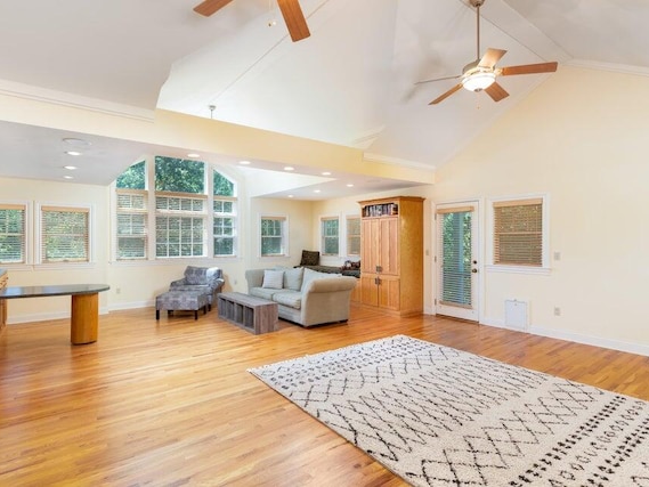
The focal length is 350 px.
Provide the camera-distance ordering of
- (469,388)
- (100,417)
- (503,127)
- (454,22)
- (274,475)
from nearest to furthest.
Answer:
1. (274,475)
2. (100,417)
3. (469,388)
4. (454,22)
5. (503,127)

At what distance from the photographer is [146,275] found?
748 centimetres

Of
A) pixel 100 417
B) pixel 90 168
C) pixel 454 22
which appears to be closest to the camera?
pixel 100 417

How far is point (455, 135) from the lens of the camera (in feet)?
19.9

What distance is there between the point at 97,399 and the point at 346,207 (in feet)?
22.2

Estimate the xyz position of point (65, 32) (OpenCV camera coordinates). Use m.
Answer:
(-1.84, -1.50, 2.44)

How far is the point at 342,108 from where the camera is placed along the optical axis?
5.62 m

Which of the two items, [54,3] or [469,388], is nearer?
[54,3]

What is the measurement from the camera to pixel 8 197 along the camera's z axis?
19.3ft

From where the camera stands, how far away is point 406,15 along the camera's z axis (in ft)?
13.0

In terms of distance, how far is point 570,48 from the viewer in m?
4.68

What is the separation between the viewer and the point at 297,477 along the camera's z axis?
2.13m

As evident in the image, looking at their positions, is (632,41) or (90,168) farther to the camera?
(90,168)

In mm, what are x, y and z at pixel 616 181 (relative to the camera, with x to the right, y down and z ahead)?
(3806, -805, 4813)

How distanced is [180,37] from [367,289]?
5.81 metres

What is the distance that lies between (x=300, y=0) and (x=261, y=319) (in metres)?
4.08

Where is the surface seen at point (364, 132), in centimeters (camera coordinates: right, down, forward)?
(65, -184, 593)

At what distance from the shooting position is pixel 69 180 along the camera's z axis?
241 inches

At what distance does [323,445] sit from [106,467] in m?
1.39

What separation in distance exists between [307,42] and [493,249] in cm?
432

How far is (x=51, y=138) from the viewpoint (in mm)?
3448

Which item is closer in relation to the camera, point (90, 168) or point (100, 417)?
point (100, 417)

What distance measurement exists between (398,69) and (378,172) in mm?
1695
